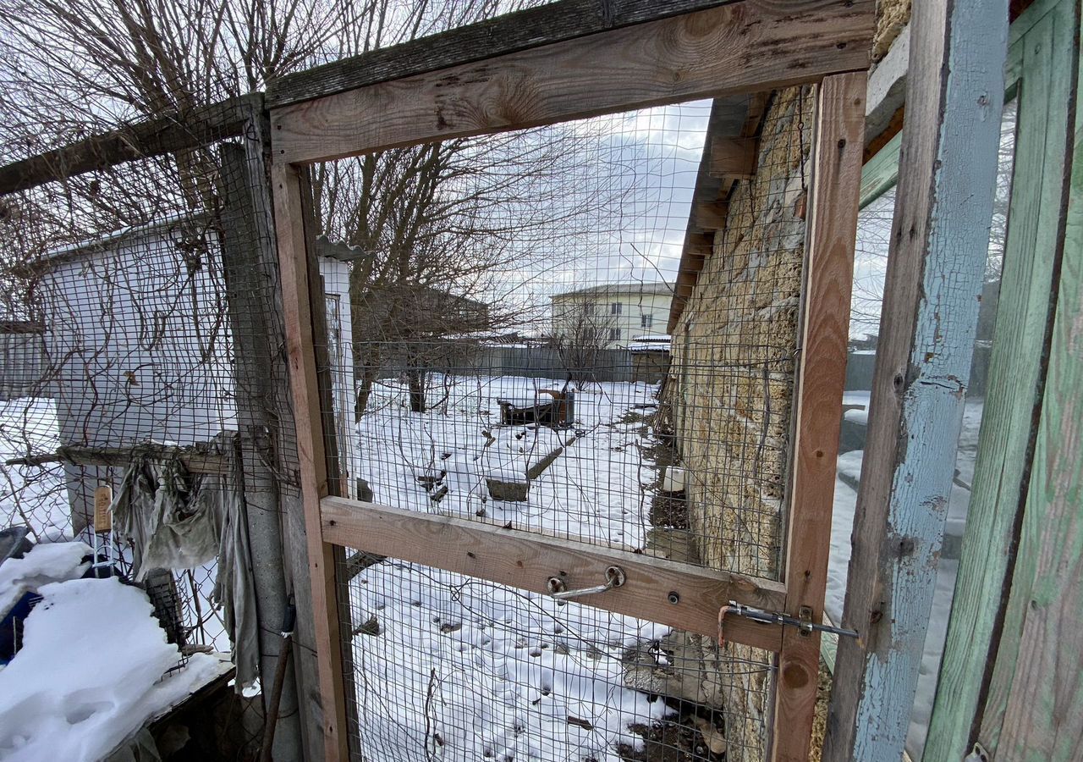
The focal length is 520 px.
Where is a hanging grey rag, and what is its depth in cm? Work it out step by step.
Location: (194, 538)
Edge pixels: (144, 455), (257, 676)
Apparent size = √((257 − 144)² + (676 − 455)²) = 248 px
Real size ≈ 56.7 cm
Depth = focal length × real size / apparent size = 520 × 56.7 / 248 = 118.9 cm
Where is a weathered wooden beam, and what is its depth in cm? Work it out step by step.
Location: (557, 560)
Edge pixels: (324, 514), (778, 627)
Apparent size = √((778 − 324)² + (627 − 514)²) = 468 px
Real size ≈ 74.3 cm
Depth = focal length × real size / apparent size = 520 × 74.3 / 468 = 82.6 cm
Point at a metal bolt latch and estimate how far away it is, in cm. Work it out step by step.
Location: (777, 619)
Edge pixels: (718, 614), (855, 631)
Apparent size = √((855 − 718)² + (631 − 614)²) = 138 px
Real size ≈ 18.1 cm
Depth = focal length × real size / apparent size = 520 × 18.1 / 138 = 68.2 cm
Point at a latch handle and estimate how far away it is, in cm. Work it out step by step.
Location: (565, 593)
Edge pixels: (549, 592), (627, 578)
Apparent size = √((627 − 549)² + (592 − 578)²) = 79 px
Real size ≈ 11.9 cm
Depth = focal length × real size / apparent size = 520 × 11.9 / 79 = 78.3 cm
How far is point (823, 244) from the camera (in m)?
0.616
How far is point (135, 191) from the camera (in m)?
1.147
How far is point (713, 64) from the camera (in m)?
0.647
